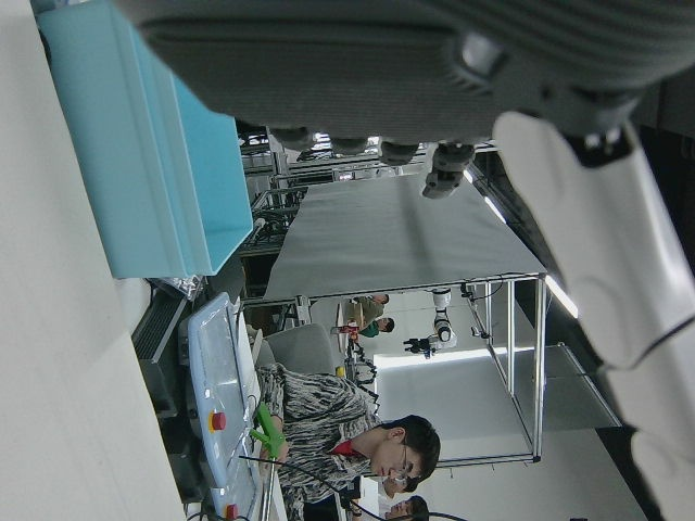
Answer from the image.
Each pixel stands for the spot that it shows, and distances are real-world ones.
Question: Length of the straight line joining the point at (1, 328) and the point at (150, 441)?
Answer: 29 centimetres

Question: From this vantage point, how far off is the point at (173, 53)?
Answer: 8 centimetres

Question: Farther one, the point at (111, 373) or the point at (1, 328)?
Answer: the point at (111, 373)

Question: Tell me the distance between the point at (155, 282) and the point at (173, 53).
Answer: 81 centimetres

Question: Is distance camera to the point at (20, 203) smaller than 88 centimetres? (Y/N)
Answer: Y

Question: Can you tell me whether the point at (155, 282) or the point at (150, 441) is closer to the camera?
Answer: the point at (150, 441)

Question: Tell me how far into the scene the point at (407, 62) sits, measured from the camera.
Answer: 8 centimetres

